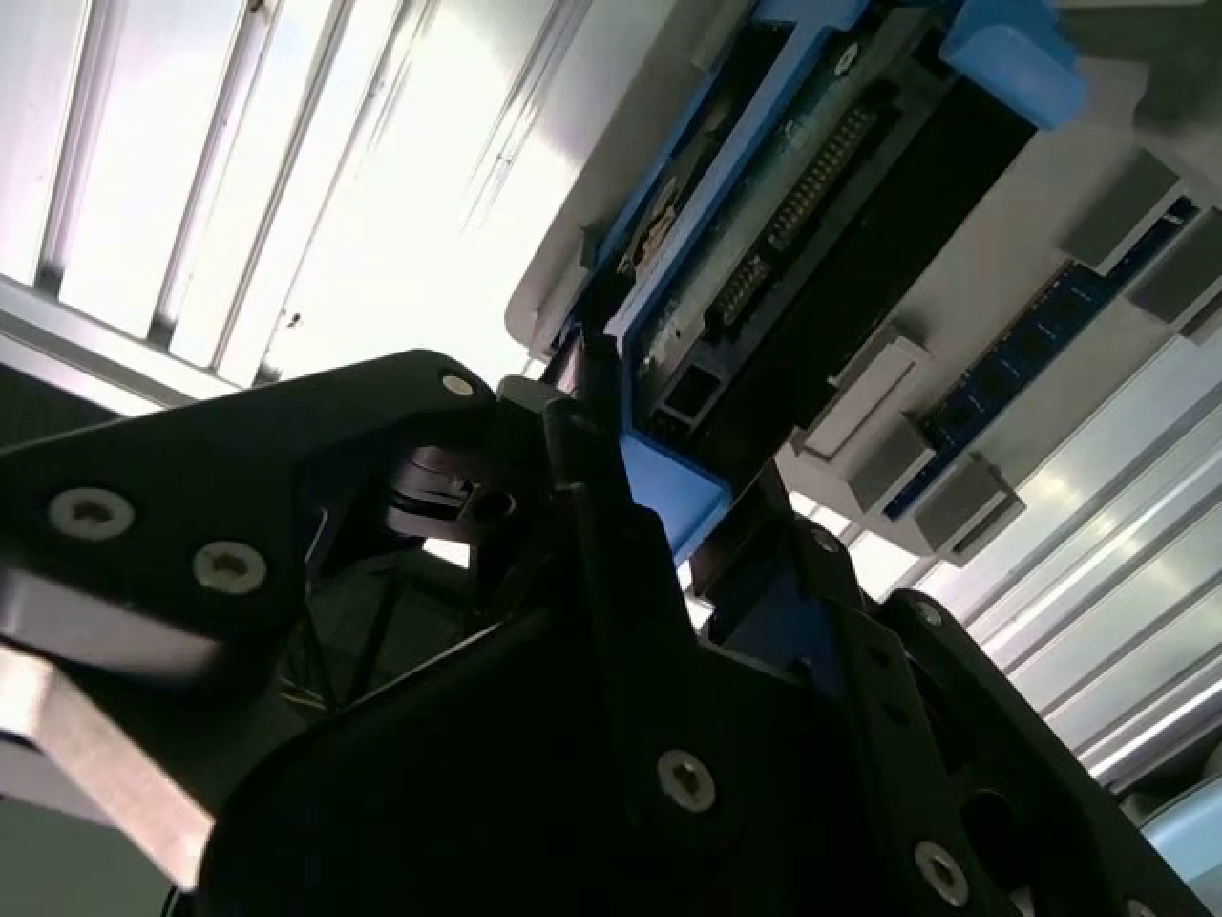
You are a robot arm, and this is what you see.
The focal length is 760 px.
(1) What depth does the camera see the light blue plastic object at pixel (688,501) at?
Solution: Close to 4.8 inches.
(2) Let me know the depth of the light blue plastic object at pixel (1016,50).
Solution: 3.5 inches from the camera.
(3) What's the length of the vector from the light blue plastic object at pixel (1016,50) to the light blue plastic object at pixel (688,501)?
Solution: The distance is about 2.9 inches.
